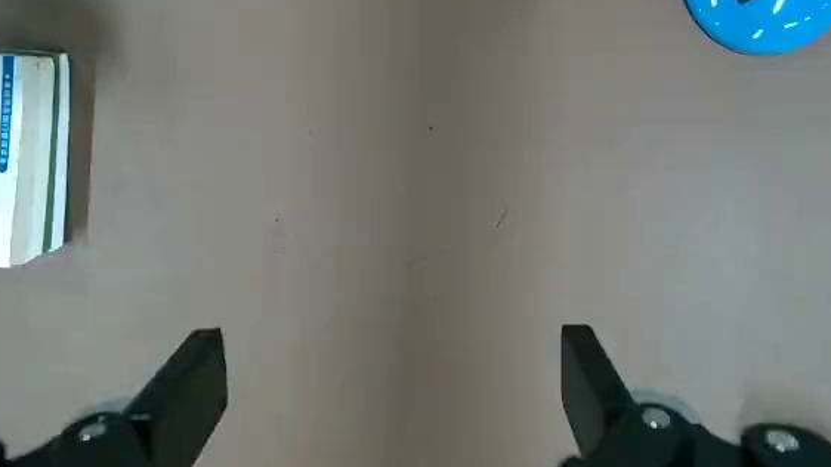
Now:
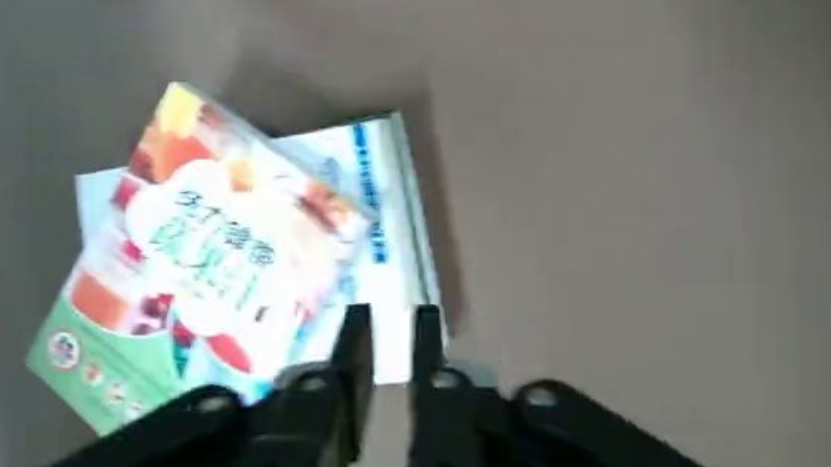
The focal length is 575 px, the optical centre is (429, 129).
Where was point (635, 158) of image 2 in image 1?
[241, 143]
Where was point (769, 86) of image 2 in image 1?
[349, 117]
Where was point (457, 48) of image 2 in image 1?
[131, 17]
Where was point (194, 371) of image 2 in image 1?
out of view
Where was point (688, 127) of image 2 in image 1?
[285, 131]
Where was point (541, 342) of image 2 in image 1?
[138, 263]
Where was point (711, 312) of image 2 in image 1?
[265, 269]
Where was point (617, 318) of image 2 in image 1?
[198, 258]
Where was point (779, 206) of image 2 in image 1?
[331, 205]
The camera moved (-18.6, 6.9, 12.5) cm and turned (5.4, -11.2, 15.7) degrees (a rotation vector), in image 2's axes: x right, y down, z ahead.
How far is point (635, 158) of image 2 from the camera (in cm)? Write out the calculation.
Same point in image 1: (241, 143)
Lens distortion: small
With the camera's turn undone = (241, 143) rotated by (-5.4, 11.2, -15.7) degrees = (374, 229)
Shift in x = 374 − 635 = -261 px
Pixels from centre = 374 − 429 = -55 px
Depth = (focal length × move right − pixels from centre × move ahead) ÷ shift = (575 × (-18.6) − (-55) × 12.5) ÷ (-261) = (-10695 − (-687.5)) ÷ (-261) = -10007.5 ÷ (-261) = 38.3 cm
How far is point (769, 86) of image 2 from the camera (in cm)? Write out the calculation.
Same point in image 1: (349, 117)
Lens distortion: small
With the camera's turn undone = (349, 117) rotated by (-5.4, 11.2, -15.7) degrees = (468, 177)
Shift in x = 468 − 769 = -301 px
Pixels from centre = 468 − 429 = 39 px
Depth = (focal length × move right − pixels from centre × move ahead) ÷ shift = (575 × (-18.6) − 39 × 12.5) ÷ (-301) = (-10695 − 487.5) ÷ (-301) = -11182.5 ÷ (-301) = 37.2 cm
